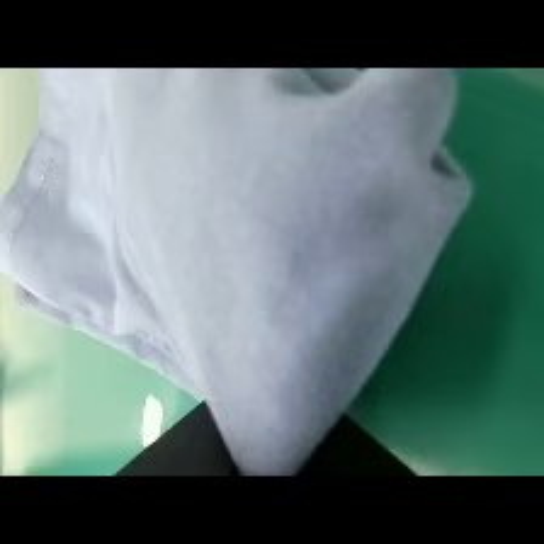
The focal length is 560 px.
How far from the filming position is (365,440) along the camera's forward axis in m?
0.118

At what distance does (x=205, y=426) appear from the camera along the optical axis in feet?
0.410

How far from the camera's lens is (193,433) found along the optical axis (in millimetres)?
120

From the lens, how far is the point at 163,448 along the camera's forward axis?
0.113 meters
